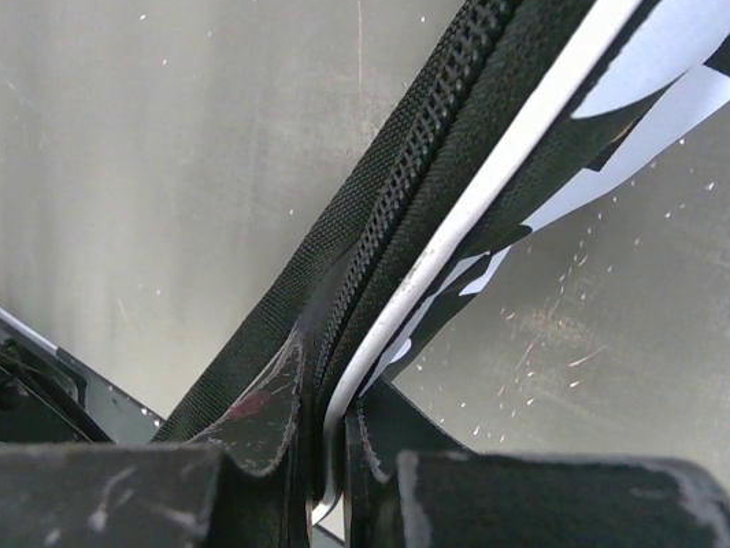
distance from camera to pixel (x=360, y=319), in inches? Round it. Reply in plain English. Along the camera's viewing axis, pixel (x=360, y=319) is 4 in out.
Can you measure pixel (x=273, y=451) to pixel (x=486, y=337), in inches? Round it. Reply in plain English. The distance from pixel (x=273, y=451) to pixel (x=486, y=337) is 8 in.
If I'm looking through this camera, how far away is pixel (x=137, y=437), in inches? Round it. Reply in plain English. The camera sees pixel (x=137, y=437) at a depth of 17 in.
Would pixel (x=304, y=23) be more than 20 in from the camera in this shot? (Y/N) N
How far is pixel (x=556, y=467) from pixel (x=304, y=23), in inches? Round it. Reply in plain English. In the real scene, pixel (x=556, y=467) and pixel (x=304, y=23) are separated by 11 in, point to point.
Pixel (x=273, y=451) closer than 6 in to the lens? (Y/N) Y
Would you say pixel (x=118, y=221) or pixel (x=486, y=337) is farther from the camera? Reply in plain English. Between pixel (x=118, y=221) and pixel (x=486, y=337), the more distant from the lens is pixel (x=118, y=221).
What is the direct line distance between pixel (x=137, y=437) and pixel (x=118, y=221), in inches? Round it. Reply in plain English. The actual distance between pixel (x=137, y=437) and pixel (x=118, y=221) is close to 7 in.
